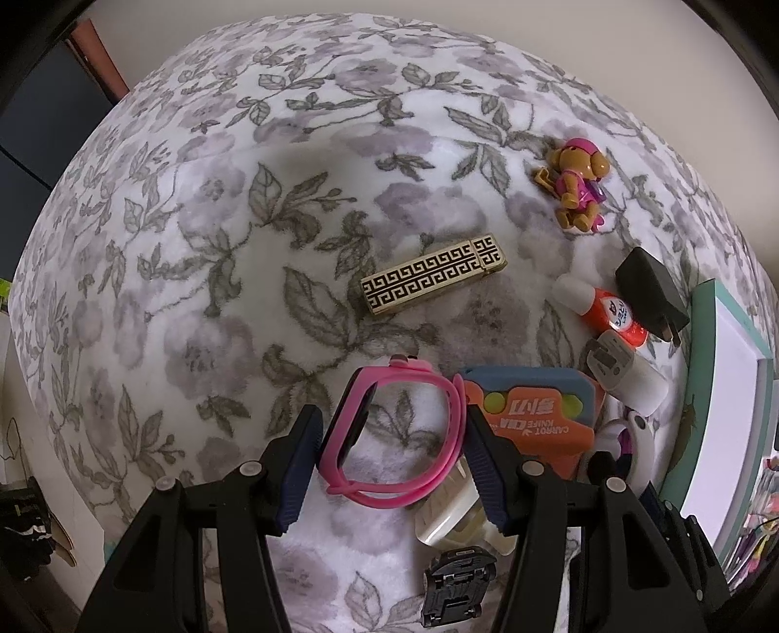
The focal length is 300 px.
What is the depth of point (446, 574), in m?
0.102
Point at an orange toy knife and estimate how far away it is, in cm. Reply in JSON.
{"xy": [530, 418], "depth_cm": 11.7}
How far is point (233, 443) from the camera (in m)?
0.148
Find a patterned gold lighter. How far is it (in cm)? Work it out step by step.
Location: (433, 288)
Endpoints: (426, 254), (439, 290)
Apparent size = sqrt((439 - 426)^2 + (290 - 254)^2) = 38 px
Actual size ≈ 2.0 cm
Distance from the camera = focal length * actual size / apparent size = 300 * 2.0 / 38 = 15.8 cm
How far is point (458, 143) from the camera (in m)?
0.174
